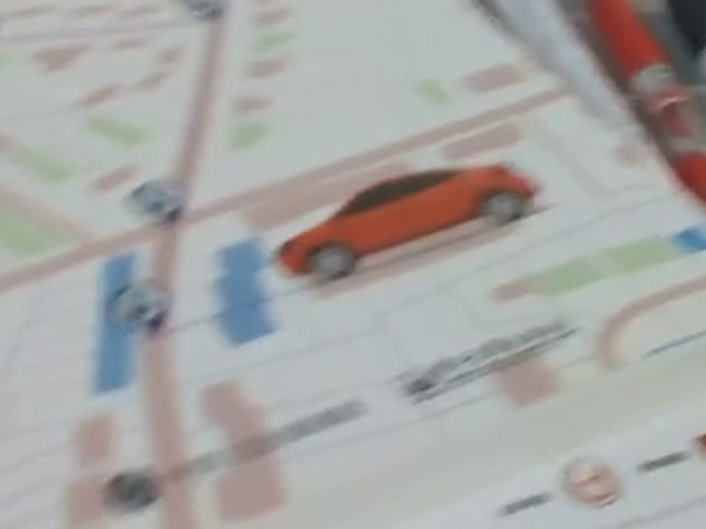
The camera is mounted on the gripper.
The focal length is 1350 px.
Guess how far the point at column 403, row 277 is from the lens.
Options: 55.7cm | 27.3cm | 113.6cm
27.3cm
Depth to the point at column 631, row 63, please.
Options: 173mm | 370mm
370mm
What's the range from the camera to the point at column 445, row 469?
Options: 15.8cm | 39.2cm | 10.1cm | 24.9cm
24.9cm
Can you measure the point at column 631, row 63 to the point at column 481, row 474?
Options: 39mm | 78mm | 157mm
157mm
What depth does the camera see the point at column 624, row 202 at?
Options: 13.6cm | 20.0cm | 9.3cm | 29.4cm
29.4cm
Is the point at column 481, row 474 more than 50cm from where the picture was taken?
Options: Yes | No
No
